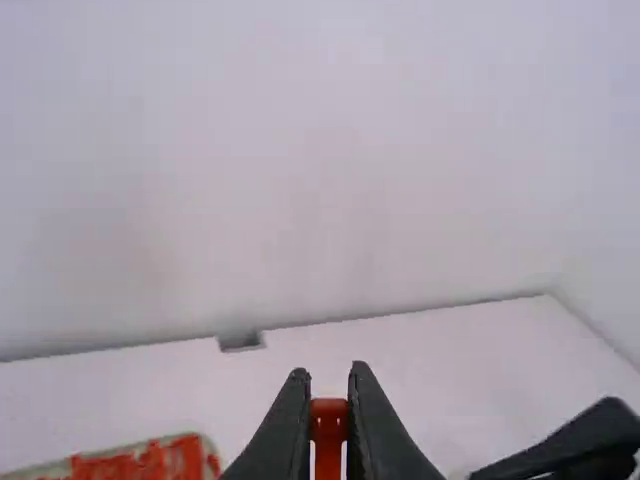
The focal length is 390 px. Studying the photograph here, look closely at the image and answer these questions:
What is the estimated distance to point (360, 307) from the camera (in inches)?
26.87

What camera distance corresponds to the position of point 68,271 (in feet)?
1.367

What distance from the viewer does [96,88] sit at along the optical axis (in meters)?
0.329

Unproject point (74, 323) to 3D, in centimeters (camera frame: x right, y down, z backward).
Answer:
(-30.1, 9.4, -45.8)

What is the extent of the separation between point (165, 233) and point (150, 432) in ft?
0.709

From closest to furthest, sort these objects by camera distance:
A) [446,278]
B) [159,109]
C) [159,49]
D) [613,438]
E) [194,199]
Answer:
[613,438], [159,49], [159,109], [194,199], [446,278]

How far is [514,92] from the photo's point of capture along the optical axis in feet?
1.761

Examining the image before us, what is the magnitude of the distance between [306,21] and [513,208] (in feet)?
1.671

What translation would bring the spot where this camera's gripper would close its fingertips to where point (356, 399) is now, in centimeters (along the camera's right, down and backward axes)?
(0.5, -0.5, 2.1)

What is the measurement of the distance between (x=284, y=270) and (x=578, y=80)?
518mm

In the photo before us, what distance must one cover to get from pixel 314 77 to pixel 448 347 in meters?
0.510

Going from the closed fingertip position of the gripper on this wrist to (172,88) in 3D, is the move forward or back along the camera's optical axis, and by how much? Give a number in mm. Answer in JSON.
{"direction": "forward", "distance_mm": 259}

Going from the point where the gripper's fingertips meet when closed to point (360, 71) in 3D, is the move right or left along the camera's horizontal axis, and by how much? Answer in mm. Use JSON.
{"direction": "right", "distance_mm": 34}

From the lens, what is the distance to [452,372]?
63.8cm

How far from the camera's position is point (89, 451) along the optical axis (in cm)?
38.2

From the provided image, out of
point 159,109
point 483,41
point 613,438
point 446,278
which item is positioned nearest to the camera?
point 613,438

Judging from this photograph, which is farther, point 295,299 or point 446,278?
point 446,278

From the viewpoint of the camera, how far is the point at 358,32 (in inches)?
15.53

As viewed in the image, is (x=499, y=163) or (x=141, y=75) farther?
(x=499, y=163)

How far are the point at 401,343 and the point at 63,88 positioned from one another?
0.566 metres

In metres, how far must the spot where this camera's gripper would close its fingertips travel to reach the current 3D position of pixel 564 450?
0.129

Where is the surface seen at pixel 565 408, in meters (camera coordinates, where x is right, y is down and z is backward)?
(0.400, 0.278, -0.653)

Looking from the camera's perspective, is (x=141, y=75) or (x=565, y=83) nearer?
(x=141, y=75)

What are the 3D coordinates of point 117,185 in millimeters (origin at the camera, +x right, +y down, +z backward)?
(-210, -58, -385)

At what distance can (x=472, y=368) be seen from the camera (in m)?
0.663

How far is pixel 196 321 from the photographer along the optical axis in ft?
1.773

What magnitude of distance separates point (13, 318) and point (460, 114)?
1.925ft
